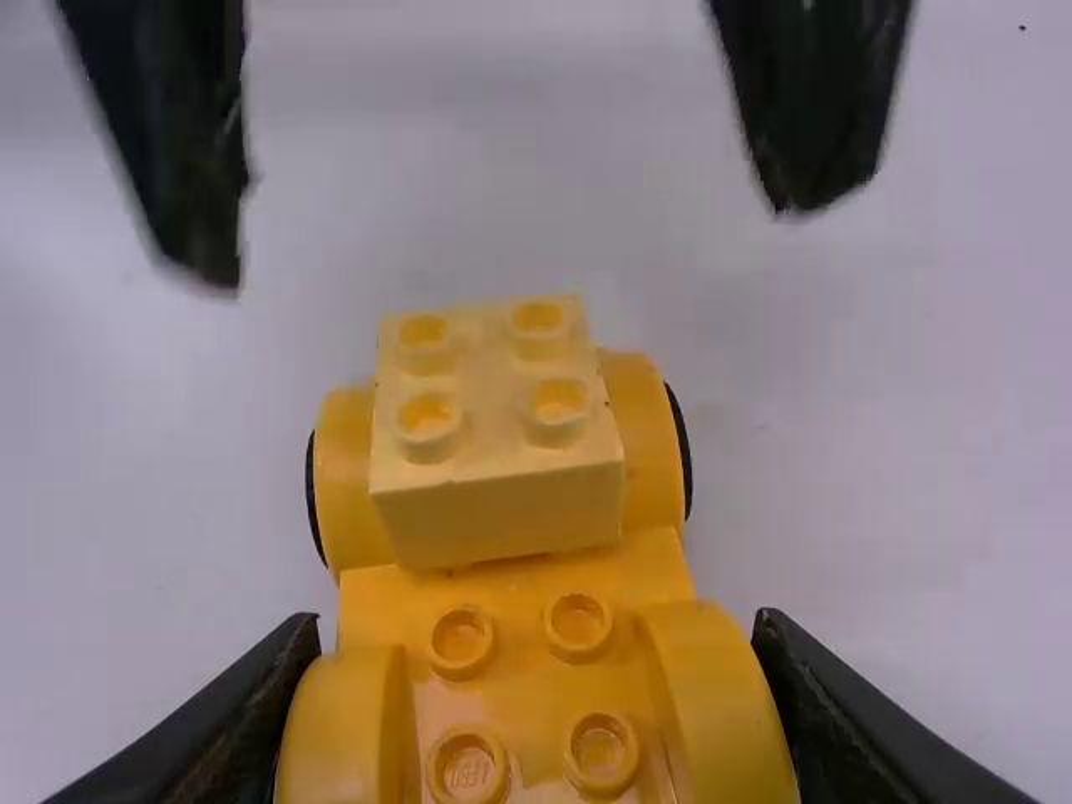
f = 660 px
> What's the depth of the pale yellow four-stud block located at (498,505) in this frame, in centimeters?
around 8.5 cm
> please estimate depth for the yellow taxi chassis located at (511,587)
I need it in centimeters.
around 9.3 cm
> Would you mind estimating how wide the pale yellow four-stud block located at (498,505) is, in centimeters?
around 3.2 cm
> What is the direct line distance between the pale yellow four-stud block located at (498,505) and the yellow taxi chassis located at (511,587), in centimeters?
around 1.5 cm
